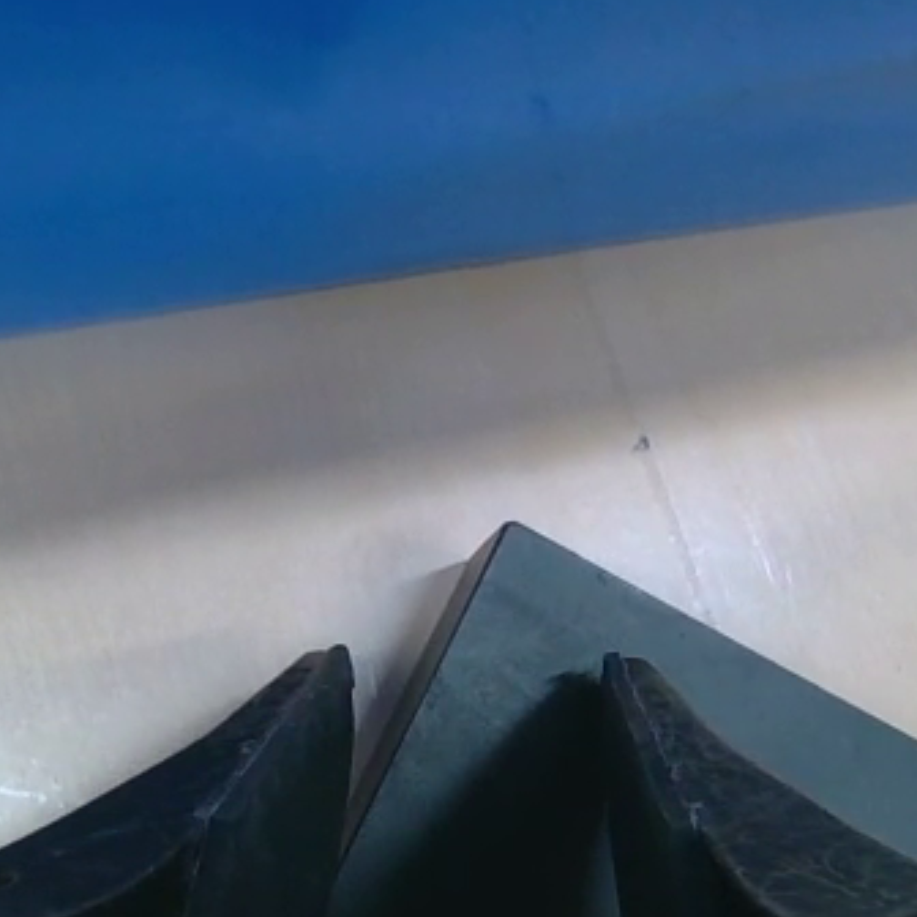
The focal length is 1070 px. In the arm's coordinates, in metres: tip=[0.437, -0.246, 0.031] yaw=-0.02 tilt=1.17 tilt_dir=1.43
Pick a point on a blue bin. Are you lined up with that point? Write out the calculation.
Blue bin: pixel (326, 113)
Where the gripper would land if lowered straight down: (478, 677)
Offset right in the image ≈ -0.029 m
Offset up in the image ≈ 0.049 m
Image right, in the arm's axes = (cos(yaw), sin(yaw)) = (cos(-0.02), sin(-0.02)) = (1.000, -0.020)
Image up, in the arm's axes = (-sin(yaw), cos(yaw)) = (0.020, 1.000)
Move = offset right × image right + offset up × image up = -0.029 × (1.000, -0.020) + 0.049 × (0.020, 1.000) = (-0.028, 0.050) m
Target = tip + move = (0.437, -0.246) + (-0.028, 0.050) = (0.409, -0.196) m
Distance to move = √((-0.028)² + 0.050²) = 0.057 m
Lined up (within 0.02 m)? 0.057 ≥ 0.02, so no
